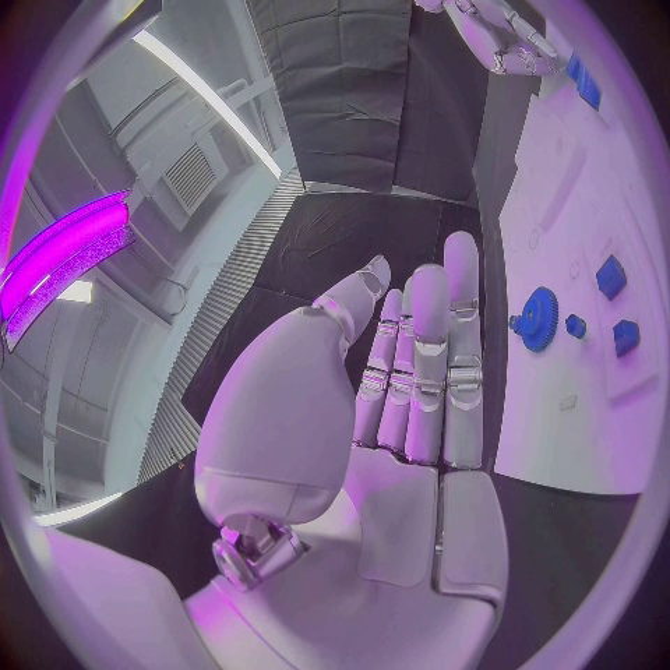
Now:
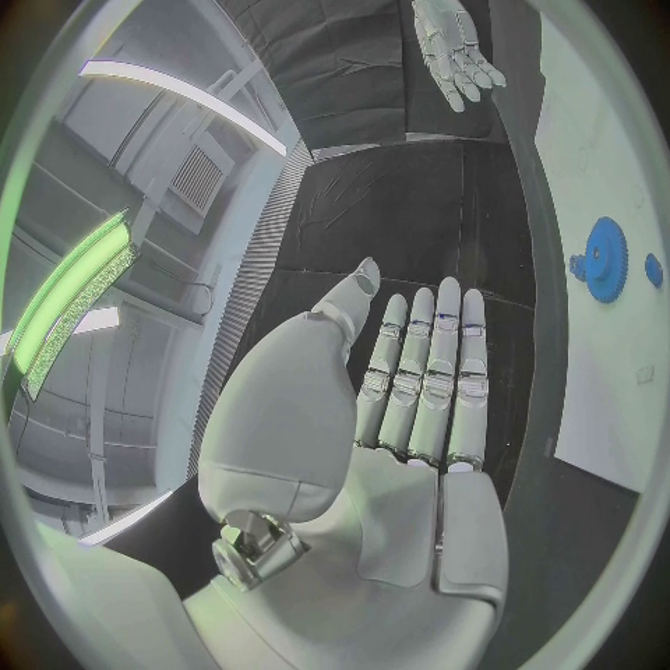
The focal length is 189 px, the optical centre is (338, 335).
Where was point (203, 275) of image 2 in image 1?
[178, 274]
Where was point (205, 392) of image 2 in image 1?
[165, 396]
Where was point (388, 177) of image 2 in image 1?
[371, 223]
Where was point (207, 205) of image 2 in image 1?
[195, 205]
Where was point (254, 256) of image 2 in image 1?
[234, 267]
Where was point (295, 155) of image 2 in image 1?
[288, 181]
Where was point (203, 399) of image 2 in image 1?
[162, 402]
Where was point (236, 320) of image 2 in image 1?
[207, 327]
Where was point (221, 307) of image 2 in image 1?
[193, 311]
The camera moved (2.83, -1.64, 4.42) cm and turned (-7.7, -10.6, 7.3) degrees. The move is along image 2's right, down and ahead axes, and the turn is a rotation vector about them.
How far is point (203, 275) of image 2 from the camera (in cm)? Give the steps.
Match in image 1: (178, 274)
Lens distortion: too large to triangulate
Depth by eye ≈ 161.7 cm
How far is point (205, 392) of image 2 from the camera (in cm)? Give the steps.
Match in image 1: (165, 396)
Lens distortion: too large to triangulate
Depth by eye ≈ 128.6 cm
